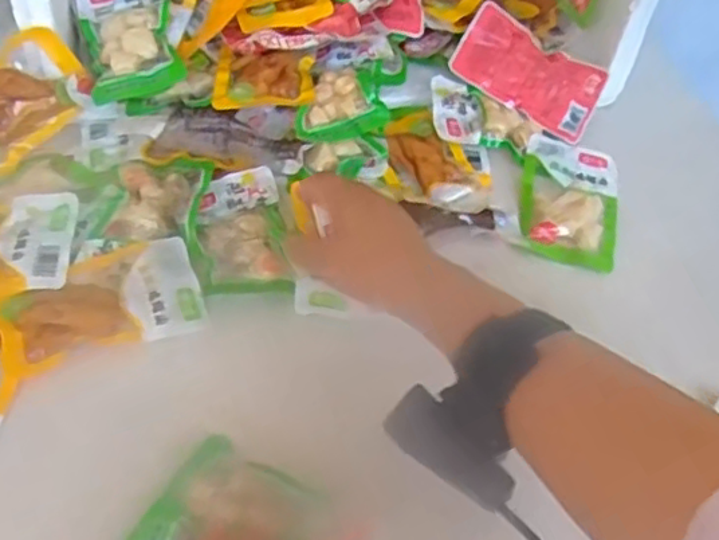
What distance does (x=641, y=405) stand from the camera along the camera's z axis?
0.331 metres

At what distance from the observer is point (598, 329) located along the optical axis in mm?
560

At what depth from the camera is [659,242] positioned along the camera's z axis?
61.1cm

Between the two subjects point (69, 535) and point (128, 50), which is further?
point (128, 50)

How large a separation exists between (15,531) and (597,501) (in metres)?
0.315

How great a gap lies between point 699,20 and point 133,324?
102.9 centimetres

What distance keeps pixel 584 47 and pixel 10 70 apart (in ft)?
1.687

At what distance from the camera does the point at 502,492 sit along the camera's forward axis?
0.376 meters

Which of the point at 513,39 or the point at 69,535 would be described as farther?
the point at 513,39

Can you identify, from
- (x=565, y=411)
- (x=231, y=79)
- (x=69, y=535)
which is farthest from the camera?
(x=231, y=79)

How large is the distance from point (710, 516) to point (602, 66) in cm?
52.6

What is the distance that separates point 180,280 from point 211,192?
3.52 inches

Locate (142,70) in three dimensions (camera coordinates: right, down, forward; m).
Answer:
(-0.172, -0.158, 0.602)

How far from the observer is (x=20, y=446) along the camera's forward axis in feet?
1.486

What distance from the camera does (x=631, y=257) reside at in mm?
598

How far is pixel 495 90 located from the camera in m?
0.696

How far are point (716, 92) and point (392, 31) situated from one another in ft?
2.650

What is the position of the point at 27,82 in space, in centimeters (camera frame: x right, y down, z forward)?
(-26.1, -14.7, 59.7)

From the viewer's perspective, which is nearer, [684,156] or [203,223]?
[203,223]

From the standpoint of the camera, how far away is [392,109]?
694 mm

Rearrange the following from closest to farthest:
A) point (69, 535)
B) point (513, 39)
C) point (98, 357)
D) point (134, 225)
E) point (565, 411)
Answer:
1. point (565, 411)
2. point (69, 535)
3. point (98, 357)
4. point (134, 225)
5. point (513, 39)

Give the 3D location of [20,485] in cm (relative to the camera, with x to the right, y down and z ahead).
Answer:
(-19.7, 12.5, 44.1)

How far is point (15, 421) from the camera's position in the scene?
46.1 centimetres
